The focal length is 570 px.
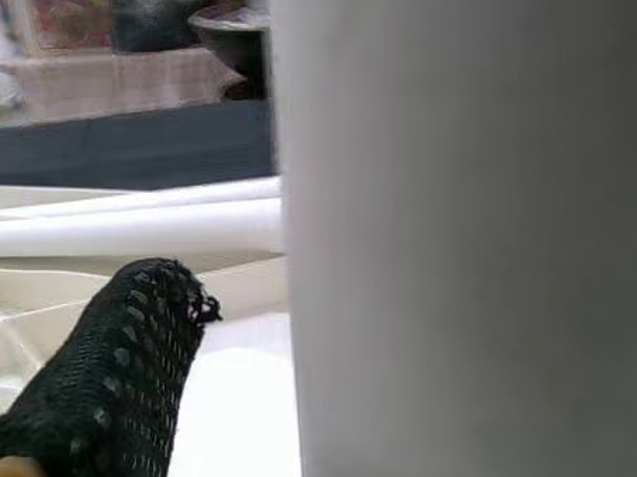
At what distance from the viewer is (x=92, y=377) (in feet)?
0.208

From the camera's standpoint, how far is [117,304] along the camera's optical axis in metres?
0.076

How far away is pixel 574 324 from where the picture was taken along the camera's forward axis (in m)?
0.067

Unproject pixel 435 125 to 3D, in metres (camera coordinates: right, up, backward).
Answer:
(0.013, 0.013, -0.065)

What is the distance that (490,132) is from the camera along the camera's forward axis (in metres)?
0.063

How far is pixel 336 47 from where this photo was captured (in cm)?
6.9

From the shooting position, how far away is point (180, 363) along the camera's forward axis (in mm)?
82

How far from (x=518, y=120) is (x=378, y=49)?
1.7 centimetres

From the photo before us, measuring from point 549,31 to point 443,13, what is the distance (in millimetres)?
11

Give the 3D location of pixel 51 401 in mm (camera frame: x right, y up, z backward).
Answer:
(-29, -18, -60)

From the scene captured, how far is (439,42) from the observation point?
6.1 cm

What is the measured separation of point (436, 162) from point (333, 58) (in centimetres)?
1.8

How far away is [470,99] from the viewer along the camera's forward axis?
0.062 meters

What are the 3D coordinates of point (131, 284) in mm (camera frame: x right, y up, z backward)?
(-27, -7, -81)

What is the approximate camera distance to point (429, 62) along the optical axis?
0.205 feet

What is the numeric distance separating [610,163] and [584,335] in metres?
0.020

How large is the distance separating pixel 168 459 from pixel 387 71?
56 mm
